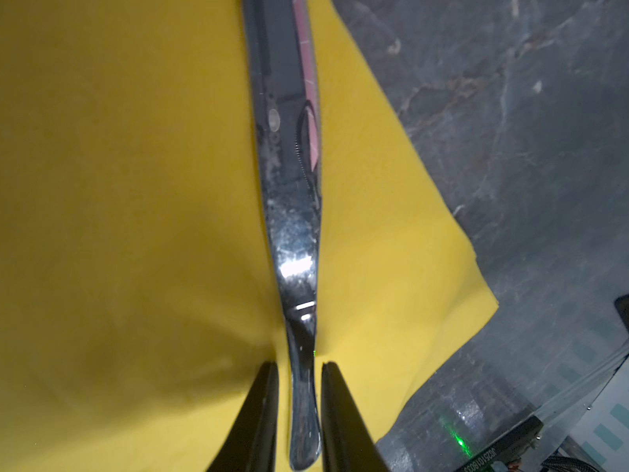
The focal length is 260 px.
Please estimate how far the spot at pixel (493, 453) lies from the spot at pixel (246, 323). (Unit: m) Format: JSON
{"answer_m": 0.366}
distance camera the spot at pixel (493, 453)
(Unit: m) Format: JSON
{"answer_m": 0.305}
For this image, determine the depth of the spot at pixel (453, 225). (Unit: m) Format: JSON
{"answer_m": 0.106}
